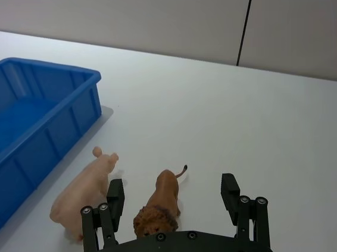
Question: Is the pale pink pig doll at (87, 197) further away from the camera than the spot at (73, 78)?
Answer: no

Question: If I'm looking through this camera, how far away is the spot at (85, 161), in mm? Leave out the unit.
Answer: 306

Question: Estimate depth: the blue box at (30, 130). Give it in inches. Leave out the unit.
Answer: 9.7

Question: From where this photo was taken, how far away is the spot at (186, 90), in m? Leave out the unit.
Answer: 0.442

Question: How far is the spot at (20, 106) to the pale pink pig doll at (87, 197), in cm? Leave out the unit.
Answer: 26.6

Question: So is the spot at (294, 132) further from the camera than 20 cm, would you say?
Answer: yes

